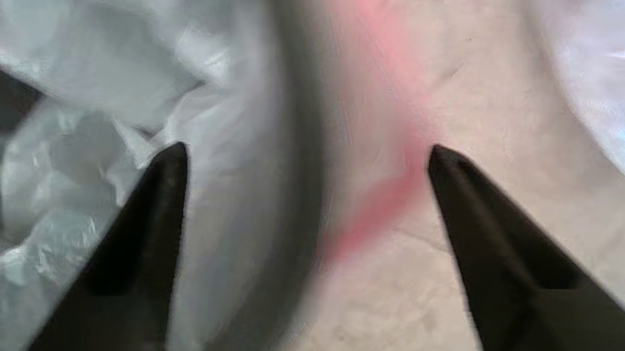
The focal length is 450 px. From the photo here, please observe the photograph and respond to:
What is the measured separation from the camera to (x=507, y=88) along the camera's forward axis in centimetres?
39.1

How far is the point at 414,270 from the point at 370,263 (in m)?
0.045

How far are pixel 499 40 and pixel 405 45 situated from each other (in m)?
0.077

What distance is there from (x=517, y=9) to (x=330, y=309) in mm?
328

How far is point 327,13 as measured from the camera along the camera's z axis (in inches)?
14.11

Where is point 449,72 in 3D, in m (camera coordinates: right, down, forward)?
(0.115, -0.087, 0.383)

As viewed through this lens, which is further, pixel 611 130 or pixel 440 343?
pixel 440 343

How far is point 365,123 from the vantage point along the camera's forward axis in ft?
1.302

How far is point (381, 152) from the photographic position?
40.7 centimetres

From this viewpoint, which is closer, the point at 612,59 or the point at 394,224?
the point at 612,59

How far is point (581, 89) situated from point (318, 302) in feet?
0.995

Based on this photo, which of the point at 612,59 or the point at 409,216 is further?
the point at 409,216

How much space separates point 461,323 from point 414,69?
0.278 m

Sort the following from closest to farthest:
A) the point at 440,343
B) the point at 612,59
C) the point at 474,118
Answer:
the point at 612,59, the point at 474,118, the point at 440,343

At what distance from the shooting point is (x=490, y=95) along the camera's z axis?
15.45 inches

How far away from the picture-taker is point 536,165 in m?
0.419

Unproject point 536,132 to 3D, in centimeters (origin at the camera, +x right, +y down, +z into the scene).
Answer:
(19.6, -3.8, 40.7)

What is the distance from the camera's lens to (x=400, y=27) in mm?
367

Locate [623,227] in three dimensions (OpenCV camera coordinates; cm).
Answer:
(29.7, 5.0, 44.6)

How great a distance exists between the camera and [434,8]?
0.362 m

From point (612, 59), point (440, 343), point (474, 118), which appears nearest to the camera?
point (612, 59)

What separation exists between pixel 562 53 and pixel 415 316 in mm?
287

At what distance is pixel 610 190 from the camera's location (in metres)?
0.431
